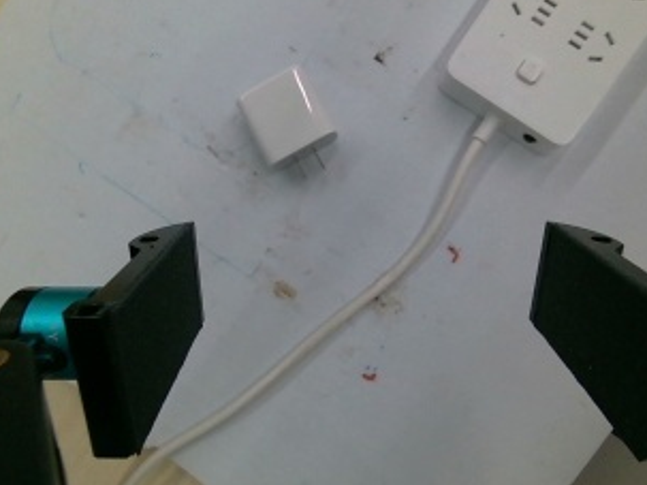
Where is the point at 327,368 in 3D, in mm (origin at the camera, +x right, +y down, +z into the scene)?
(3, 83, 306)

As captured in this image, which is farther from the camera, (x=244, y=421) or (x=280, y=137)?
(x=244, y=421)

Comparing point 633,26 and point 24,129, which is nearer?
point 633,26

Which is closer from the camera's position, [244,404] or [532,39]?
[532,39]

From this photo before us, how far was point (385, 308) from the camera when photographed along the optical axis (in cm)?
30.3

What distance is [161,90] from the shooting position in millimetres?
317

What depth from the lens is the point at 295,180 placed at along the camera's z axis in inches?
12.14

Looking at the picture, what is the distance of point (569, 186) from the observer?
29.2 centimetres

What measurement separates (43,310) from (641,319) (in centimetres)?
10.0

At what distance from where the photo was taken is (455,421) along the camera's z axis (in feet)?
0.978

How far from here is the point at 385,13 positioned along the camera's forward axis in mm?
303

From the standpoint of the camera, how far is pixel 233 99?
0.312 m

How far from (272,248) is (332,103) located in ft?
0.340

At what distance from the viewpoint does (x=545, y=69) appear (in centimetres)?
26.5

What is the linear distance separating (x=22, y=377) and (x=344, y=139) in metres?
0.264

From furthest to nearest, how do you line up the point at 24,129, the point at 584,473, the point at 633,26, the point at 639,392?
the point at 24,129
the point at 584,473
the point at 633,26
the point at 639,392

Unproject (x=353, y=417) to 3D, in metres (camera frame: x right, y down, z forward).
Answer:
(0.020, 0.116, 0.304)

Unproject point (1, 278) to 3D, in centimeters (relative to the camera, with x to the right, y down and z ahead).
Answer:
(-22.9, 2.6, 32.8)

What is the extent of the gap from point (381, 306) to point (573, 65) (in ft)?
0.599

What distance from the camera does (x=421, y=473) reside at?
0.984ft

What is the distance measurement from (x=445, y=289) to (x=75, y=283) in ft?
0.829

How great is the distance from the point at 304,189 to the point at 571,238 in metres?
0.224

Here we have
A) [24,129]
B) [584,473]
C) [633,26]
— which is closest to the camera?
[633,26]
